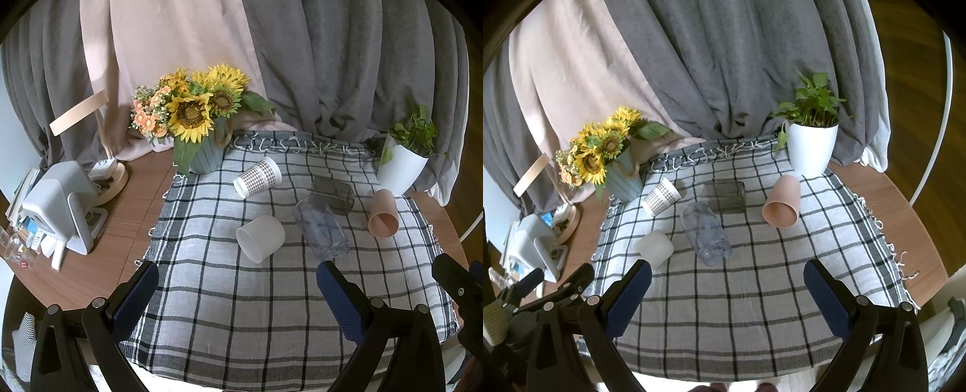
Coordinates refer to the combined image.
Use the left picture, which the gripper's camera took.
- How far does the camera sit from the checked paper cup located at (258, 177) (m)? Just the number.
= 0.410
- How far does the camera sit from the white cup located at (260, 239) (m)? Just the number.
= 0.292
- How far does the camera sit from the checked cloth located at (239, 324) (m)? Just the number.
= 0.249
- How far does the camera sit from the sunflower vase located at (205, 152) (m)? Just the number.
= 0.453
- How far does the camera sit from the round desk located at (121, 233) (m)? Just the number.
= 0.383
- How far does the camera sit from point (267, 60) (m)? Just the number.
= 0.447
